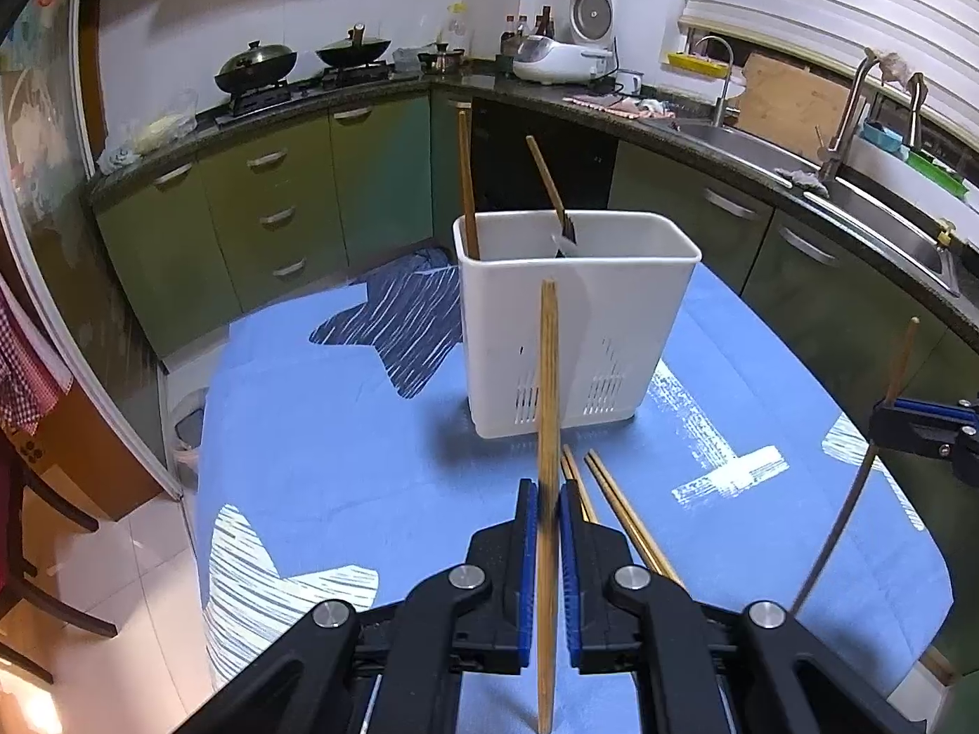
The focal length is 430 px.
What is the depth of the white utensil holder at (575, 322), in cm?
26.8
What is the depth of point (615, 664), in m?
0.067
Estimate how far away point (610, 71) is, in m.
1.239
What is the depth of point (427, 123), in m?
1.372
